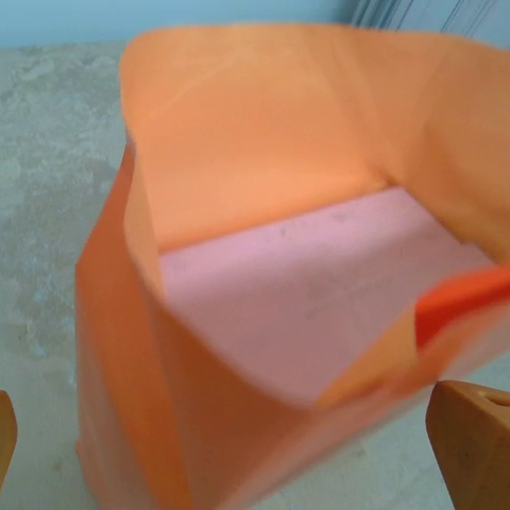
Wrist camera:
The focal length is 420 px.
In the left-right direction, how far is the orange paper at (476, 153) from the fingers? 10.0 cm to the right.
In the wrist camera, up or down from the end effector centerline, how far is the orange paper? Target offset 3.7 cm up.
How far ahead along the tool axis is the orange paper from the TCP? 9.0 cm along the approach axis.
